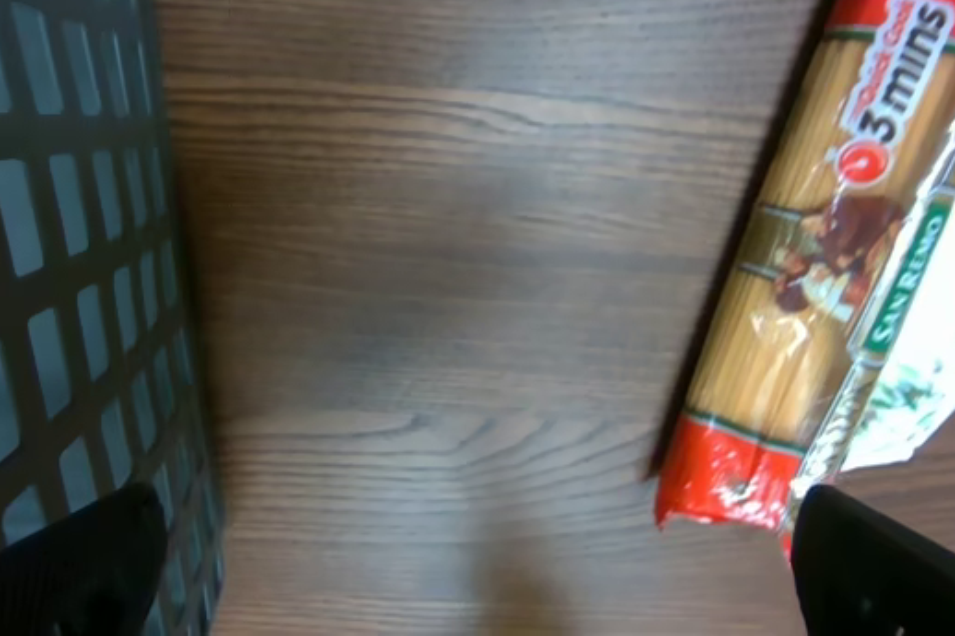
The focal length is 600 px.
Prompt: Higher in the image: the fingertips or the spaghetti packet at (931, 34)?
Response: The spaghetti packet at (931, 34) is higher in the image.

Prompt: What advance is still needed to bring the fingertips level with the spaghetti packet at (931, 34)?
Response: 0.184 m ahead.

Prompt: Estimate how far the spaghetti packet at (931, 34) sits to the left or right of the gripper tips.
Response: Approximately 0.181 m to the right.

